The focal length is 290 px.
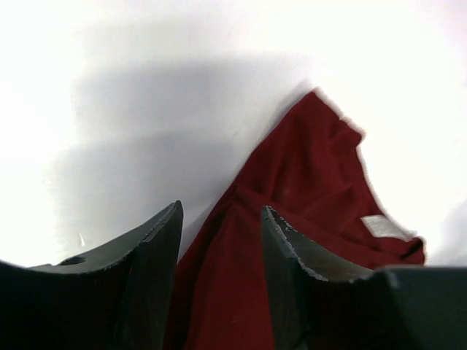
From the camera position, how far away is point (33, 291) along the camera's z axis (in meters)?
0.04

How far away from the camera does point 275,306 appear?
97 mm

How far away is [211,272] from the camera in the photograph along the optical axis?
19.7 cm

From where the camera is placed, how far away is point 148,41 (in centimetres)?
15.8

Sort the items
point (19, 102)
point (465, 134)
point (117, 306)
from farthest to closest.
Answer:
point (465, 134), point (19, 102), point (117, 306)

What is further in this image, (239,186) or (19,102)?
(239,186)

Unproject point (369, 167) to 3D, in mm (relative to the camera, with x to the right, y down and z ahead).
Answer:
(124, -8, 258)

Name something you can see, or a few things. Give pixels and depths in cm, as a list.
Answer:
- grey neck label [383, 227]: 27.1 cm

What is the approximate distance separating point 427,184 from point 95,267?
33.8cm

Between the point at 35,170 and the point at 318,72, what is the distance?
193 millimetres

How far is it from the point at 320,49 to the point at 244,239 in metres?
0.15

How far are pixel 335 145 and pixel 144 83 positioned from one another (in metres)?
0.14

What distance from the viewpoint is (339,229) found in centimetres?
23.7

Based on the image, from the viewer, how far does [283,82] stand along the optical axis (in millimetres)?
200

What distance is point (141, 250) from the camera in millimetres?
85

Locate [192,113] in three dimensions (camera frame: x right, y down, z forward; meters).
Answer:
(-0.025, -0.039, 0.177)

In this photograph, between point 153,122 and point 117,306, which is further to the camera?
point 153,122

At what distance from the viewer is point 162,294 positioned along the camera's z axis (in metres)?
0.11
